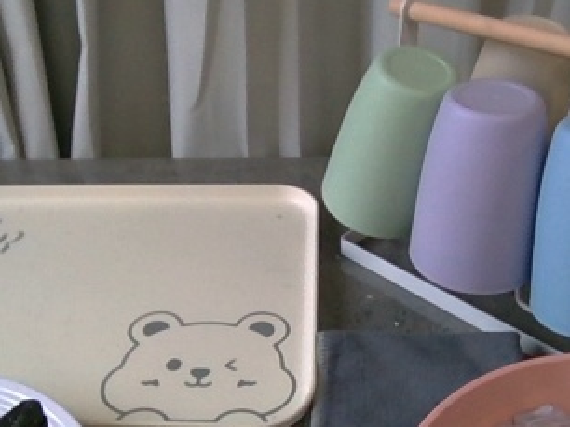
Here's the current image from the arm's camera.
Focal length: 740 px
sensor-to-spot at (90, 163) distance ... 69.9 cm
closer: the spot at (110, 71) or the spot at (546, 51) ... The spot at (546, 51)
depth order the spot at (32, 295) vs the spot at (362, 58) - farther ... The spot at (362, 58)
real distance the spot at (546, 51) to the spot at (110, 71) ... 38.4 cm
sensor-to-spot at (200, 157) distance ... 70.0 cm
